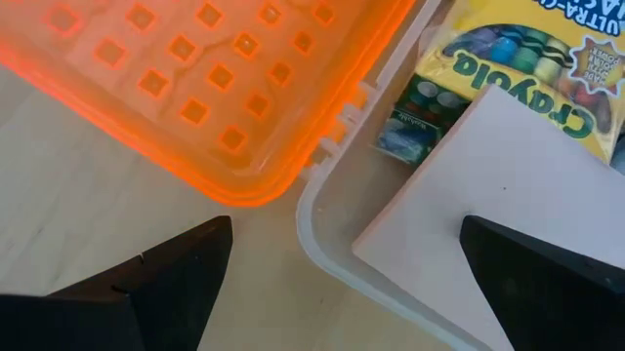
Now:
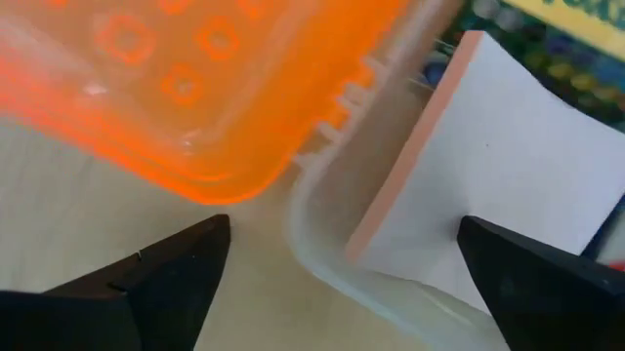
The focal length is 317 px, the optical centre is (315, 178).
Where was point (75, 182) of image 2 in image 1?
[130, 181]
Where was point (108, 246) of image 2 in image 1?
[152, 238]
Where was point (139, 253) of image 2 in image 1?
on the gripper
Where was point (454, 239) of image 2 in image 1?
moved
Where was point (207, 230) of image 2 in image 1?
on the gripper
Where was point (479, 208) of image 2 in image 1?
hidden
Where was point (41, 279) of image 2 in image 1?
[91, 262]
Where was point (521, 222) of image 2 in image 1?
hidden
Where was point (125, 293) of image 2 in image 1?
on the gripper
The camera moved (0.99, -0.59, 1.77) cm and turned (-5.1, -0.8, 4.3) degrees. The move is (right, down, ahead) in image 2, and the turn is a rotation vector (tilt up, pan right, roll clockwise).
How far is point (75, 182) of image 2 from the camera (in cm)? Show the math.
Same point in image 1: (130, 181)
Lens distortion: small
With the camera's turn undone = (130, 181) rotated by (5.1, 0.8, -4.3) degrees = (135, 166)
Disparity in x = 135 - 75 = 60 px
Pixels from centre = 135 - 315 = -180 px
Depth = (focal length * move right - pixels from centre * move ahead) / disparity = (317 * 0.99 - (-180) * 1.77) / 60 = (313.83 - (-318.6)) / 60 = 632.43 / 60 = 10.5 cm
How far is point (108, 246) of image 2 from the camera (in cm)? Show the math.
Same point in image 1: (152, 238)
Lens distortion: small
With the camera's turn undone = (152, 238) rotated by (5.1, 0.8, -4.3) degrees = (164, 220)
Disparity in x = 164 - 108 = 56 px
Pixels from centre = 164 - 315 = -151 px
Depth = (focal length * move right - pixels from centre * move ahead) / disparity = (317 * 0.99 - (-151) * 1.77) / 56 = (313.83 - (-267.27)) / 56 = 581.1 / 56 = 10.4 cm
